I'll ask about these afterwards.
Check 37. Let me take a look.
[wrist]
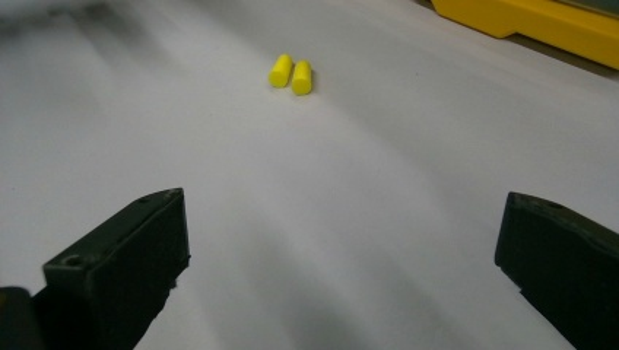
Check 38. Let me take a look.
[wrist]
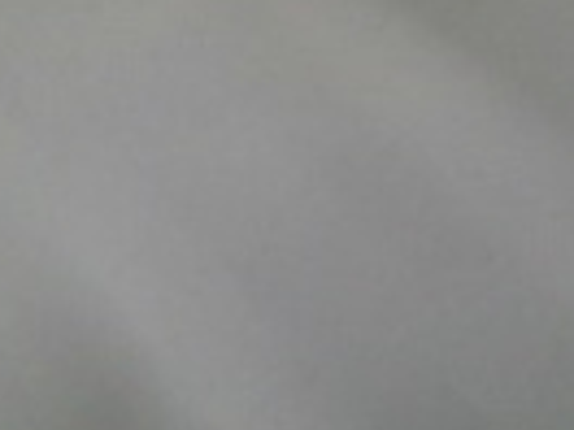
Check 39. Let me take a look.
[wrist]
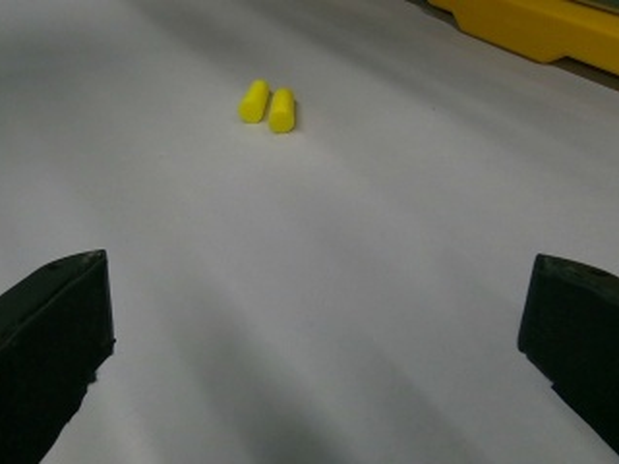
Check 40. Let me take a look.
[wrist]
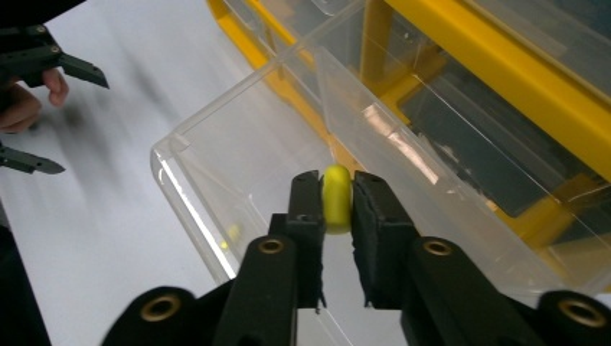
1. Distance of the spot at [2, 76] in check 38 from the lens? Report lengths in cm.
17.9 cm
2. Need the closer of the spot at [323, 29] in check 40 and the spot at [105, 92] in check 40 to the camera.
the spot at [323, 29] in check 40
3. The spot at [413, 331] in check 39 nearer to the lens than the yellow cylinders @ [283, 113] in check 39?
yep
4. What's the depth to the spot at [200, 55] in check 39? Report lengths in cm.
24.8 cm
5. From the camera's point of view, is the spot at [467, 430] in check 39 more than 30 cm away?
nope
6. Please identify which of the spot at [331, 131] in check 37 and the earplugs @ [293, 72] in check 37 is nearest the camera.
the spot at [331, 131] in check 37
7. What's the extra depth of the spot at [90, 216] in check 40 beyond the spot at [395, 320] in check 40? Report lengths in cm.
6.8 cm
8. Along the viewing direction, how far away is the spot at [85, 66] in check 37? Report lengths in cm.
25.5 cm
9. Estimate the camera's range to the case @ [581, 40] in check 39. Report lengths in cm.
20.2 cm
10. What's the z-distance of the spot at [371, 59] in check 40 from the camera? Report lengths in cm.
15.8 cm
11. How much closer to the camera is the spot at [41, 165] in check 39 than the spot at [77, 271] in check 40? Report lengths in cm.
10.5 cm
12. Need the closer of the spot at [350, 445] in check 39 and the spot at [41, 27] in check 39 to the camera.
the spot at [350, 445] in check 39
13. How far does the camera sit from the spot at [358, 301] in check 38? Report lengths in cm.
14.7 cm
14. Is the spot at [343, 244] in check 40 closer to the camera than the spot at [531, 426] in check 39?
nope
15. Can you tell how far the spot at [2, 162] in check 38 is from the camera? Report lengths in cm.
16.8 cm
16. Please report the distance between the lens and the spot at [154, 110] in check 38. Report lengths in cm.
17.1 cm
